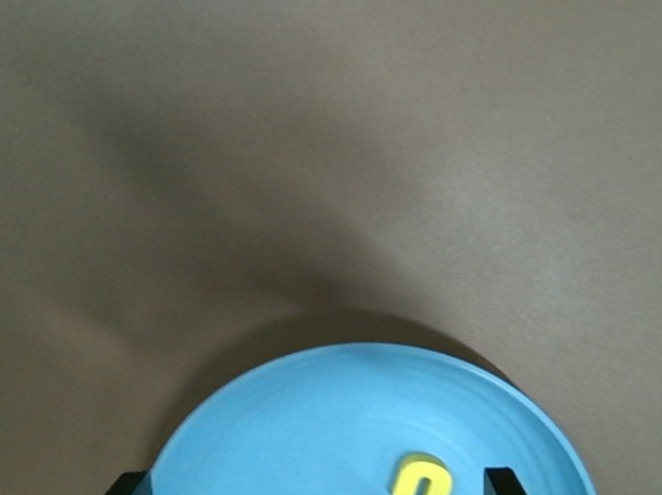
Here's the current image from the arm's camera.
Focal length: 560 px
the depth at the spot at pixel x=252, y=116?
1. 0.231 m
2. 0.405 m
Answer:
1. 0.231 m
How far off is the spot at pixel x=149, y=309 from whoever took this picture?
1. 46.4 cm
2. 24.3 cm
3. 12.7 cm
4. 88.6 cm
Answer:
2. 24.3 cm
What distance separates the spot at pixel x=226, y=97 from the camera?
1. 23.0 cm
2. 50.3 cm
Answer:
1. 23.0 cm
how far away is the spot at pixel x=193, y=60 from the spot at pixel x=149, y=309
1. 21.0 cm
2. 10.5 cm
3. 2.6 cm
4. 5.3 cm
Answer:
2. 10.5 cm
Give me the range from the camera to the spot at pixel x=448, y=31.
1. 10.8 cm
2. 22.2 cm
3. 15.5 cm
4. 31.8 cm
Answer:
2. 22.2 cm
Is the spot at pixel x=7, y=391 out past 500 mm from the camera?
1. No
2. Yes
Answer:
1. No
